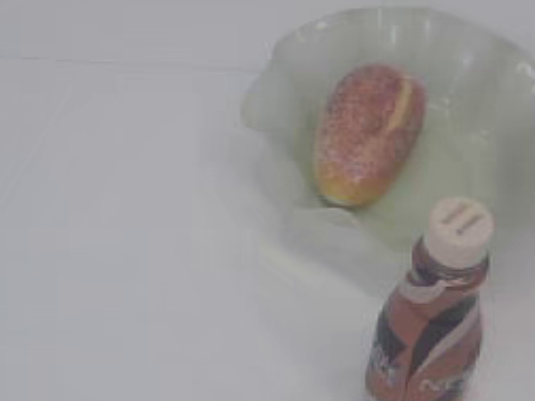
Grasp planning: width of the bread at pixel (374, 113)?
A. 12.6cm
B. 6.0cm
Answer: B
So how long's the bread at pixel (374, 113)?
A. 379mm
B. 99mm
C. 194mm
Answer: B
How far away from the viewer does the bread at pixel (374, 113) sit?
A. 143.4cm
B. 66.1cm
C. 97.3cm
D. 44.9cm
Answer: B
